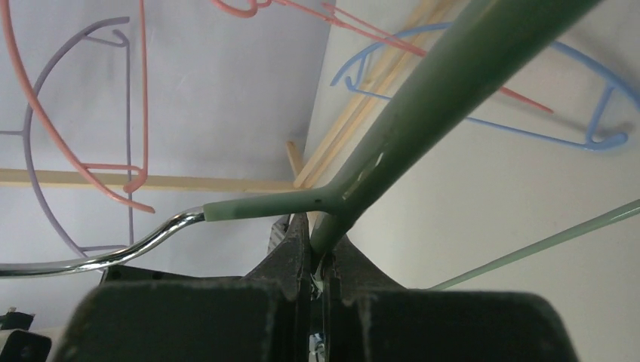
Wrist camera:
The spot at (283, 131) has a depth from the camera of 81 centimetres.
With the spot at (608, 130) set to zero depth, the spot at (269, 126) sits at 48 centimetres.
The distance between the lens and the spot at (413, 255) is 49 centimetres.
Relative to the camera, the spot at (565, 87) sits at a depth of 33 centimetres.
